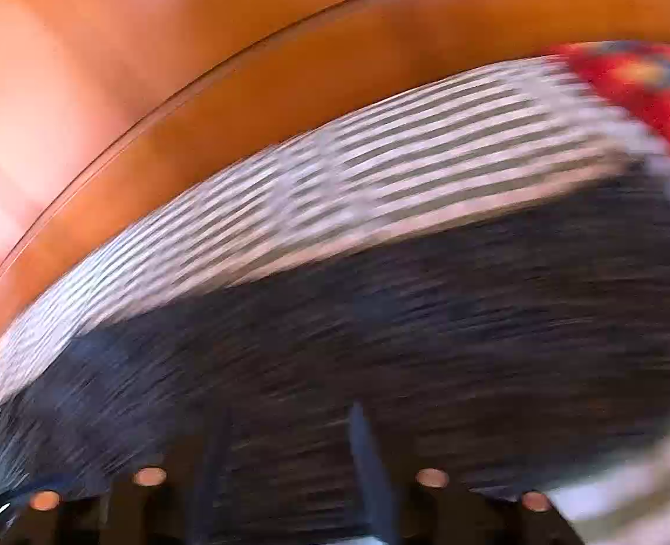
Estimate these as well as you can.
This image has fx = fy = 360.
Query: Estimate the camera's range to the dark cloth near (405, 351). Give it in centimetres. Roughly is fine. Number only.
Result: 19
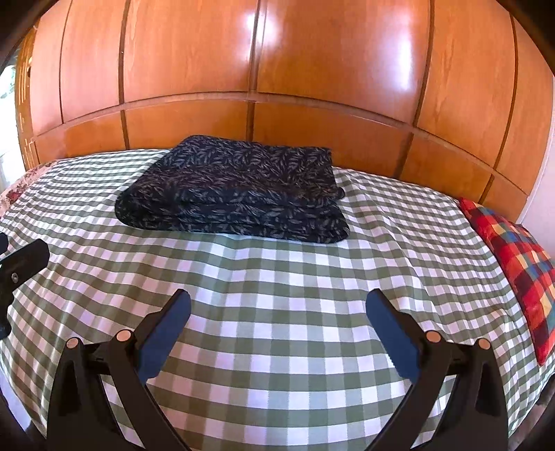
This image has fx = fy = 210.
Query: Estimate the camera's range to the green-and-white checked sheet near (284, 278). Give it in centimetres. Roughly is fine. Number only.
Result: 20
